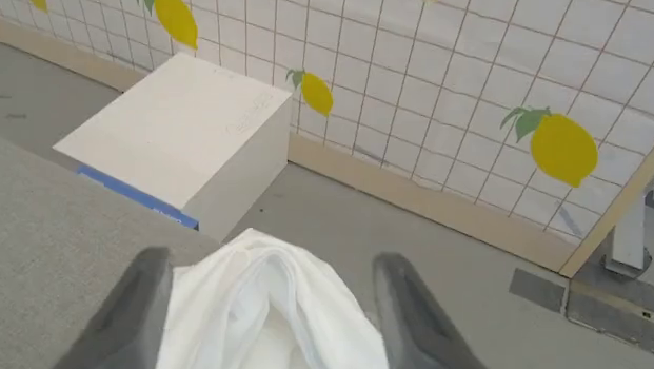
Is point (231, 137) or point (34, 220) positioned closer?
point (34, 220)

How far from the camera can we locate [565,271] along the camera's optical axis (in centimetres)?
79.8

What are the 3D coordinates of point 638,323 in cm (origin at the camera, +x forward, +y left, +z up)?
(76.7, -42.9, -19.3)

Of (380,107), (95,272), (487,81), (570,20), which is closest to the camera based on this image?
(95,272)

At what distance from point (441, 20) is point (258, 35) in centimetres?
26.7

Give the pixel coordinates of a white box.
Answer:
[178, 135]

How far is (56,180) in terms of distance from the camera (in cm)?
35.0

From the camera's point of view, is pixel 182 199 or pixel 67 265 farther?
pixel 182 199

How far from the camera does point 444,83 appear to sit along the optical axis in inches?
27.52

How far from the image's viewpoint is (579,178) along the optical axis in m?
0.701

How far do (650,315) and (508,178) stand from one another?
11.18 inches

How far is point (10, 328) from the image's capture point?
0.253 metres

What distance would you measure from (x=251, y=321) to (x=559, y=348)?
0.630 m

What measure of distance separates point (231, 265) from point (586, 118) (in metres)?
0.562

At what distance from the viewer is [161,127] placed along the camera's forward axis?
2.403ft

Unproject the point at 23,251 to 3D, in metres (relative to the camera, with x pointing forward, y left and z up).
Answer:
(0.293, 0.184, -0.040)

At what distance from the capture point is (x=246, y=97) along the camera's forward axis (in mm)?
797

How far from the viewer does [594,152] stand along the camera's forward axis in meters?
0.672
